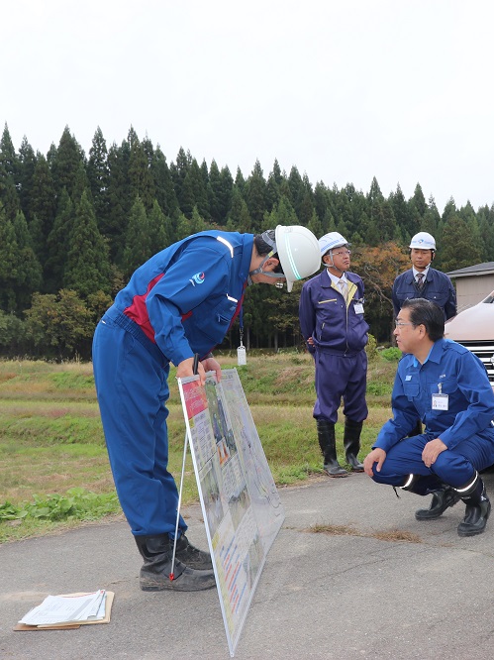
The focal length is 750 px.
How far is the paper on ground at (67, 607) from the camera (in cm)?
336.3
